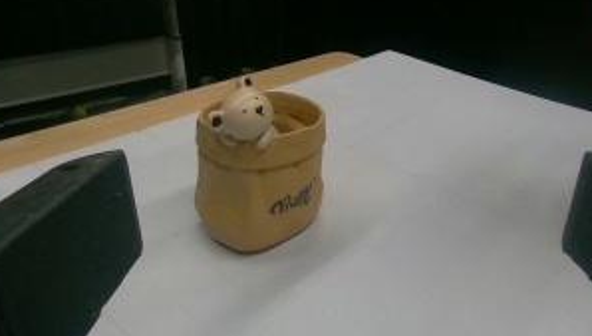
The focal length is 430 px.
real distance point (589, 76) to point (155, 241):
110 cm.
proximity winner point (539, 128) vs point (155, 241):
Point (155, 241).
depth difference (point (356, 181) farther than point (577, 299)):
11 cm.
